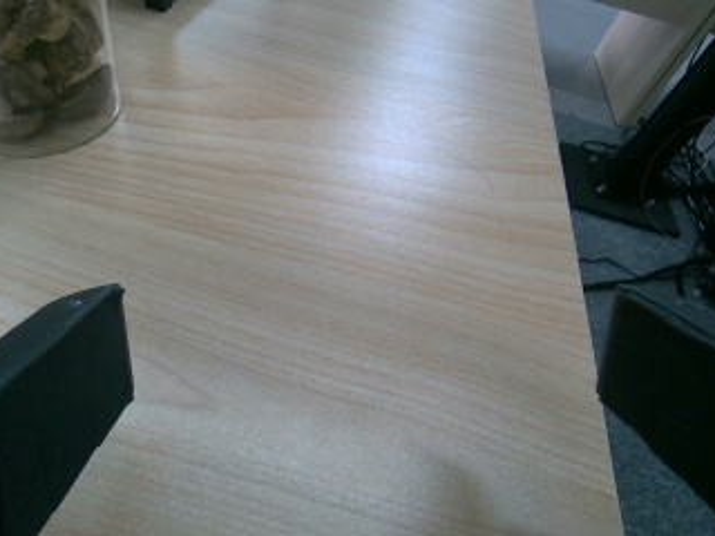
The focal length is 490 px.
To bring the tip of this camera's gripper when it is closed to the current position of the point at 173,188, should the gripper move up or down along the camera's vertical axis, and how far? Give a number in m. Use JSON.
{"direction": "up", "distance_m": 0.032}

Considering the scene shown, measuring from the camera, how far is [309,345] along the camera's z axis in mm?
131

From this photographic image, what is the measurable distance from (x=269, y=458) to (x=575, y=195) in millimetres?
1455

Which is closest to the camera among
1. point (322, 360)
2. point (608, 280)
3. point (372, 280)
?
point (322, 360)

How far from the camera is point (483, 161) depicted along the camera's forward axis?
0.202 m

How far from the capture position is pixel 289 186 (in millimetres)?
168

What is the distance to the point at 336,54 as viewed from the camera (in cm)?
23.3

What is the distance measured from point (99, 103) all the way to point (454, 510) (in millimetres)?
162

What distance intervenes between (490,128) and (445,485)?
0.520 feet

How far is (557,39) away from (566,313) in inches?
92.89

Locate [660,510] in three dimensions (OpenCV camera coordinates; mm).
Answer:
(530, 427, 889)

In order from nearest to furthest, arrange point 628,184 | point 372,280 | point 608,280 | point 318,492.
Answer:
1. point 318,492
2. point 372,280
3. point 608,280
4. point 628,184

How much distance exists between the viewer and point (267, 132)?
18.4 cm

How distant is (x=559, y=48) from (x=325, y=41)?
2202 millimetres

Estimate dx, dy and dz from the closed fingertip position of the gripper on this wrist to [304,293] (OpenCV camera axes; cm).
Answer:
(-1.6, 0.1, 2.8)

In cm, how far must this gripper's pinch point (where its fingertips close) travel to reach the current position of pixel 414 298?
4.0

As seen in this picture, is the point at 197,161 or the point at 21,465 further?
the point at 197,161

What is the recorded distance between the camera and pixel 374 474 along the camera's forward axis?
0.373 feet

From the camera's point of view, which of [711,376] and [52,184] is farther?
[52,184]

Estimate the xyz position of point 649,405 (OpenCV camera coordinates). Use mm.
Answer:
(47, 22, 82)

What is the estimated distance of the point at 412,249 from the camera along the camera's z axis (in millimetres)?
161

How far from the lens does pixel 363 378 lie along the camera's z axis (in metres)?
0.128

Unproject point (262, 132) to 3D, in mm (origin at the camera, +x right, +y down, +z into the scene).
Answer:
(-37, -52, 183)

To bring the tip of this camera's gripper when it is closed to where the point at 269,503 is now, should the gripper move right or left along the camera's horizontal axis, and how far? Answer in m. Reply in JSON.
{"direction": "left", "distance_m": 0.020}

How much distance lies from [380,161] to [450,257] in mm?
50

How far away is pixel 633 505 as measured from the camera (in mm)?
884

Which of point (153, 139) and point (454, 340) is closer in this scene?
point (454, 340)
